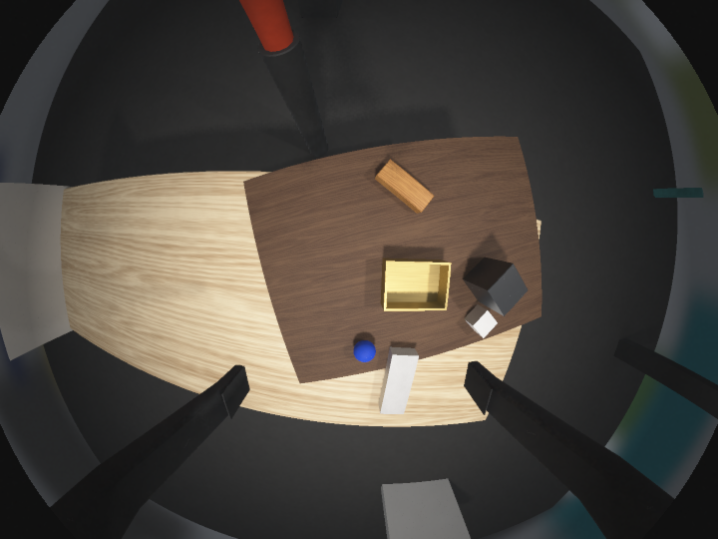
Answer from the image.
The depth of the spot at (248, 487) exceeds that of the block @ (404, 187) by 1031 millimeters.
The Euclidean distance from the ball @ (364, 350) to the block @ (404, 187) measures 276 millimeters.
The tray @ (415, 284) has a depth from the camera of 416 millimeters.
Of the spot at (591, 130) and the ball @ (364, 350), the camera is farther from the spot at (591, 130).
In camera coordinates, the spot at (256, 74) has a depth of 945 millimeters.
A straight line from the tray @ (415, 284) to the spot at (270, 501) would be 2563 millimeters long.
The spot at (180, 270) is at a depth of 401 millimeters.
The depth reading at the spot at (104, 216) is 369 millimeters.
